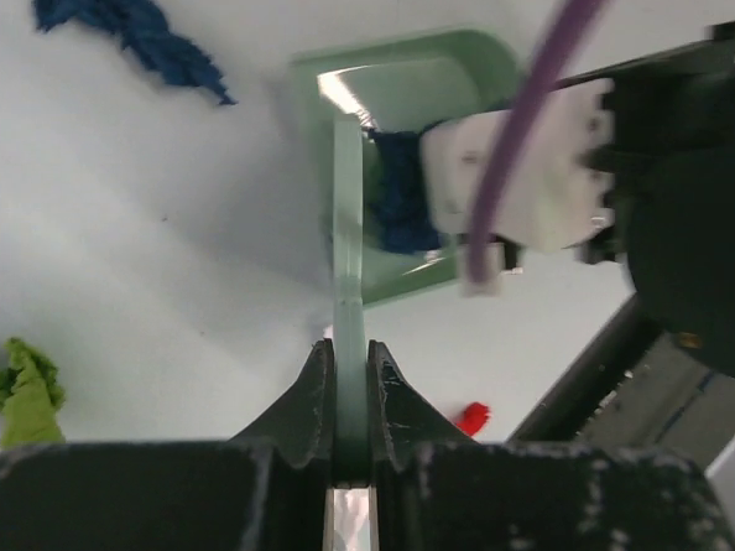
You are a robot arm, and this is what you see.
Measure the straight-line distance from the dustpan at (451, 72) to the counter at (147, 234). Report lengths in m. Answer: 0.21 metres
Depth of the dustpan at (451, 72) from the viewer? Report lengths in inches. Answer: 12 inches
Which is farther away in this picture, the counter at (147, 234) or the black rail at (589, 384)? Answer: the black rail
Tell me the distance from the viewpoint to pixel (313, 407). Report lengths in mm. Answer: 91 millimetres
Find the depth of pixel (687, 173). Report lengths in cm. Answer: 11 centimetres
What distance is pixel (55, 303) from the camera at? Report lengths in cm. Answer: 27 centimetres
